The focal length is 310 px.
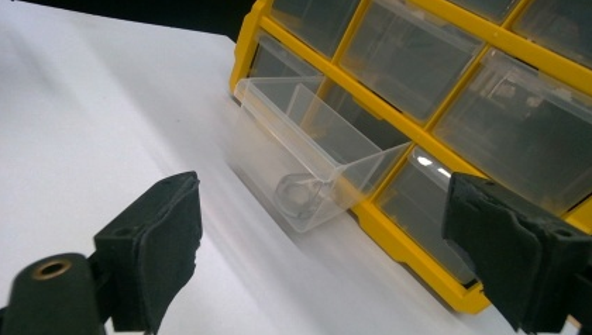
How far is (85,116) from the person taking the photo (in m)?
0.29

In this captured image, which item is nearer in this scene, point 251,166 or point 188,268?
point 188,268

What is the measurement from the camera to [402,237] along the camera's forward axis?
0.996ft

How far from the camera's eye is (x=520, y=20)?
0.734 feet

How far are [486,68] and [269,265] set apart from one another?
231mm

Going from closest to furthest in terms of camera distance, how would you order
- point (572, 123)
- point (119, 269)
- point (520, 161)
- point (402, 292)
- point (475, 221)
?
point (119, 269), point (475, 221), point (572, 123), point (520, 161), point (402, 292)

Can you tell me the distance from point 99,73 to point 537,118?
1.422 feet

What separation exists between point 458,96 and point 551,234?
22.3 cm

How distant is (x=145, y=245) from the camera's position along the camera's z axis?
0.06m

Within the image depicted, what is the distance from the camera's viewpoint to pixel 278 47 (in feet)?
1.20

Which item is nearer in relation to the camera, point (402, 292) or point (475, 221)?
point (475, 221)

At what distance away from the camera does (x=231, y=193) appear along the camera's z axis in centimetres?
29.1

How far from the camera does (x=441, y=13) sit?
0.817ft

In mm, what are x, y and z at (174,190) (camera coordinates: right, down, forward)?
(-33, 6, 83)

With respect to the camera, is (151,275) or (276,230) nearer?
(151,275)

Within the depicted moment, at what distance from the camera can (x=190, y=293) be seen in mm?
204

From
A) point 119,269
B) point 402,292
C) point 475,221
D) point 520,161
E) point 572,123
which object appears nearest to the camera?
point 119,269

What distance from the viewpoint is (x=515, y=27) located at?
0.23m

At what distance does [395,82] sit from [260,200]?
172 mm

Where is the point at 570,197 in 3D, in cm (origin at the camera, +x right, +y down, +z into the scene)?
(19.7, 2.2, 21.9)

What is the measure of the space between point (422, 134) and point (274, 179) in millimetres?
139

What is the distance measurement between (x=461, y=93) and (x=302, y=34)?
0.604ft

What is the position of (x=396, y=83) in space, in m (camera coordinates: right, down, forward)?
(0.095, -0.079, 0.289)
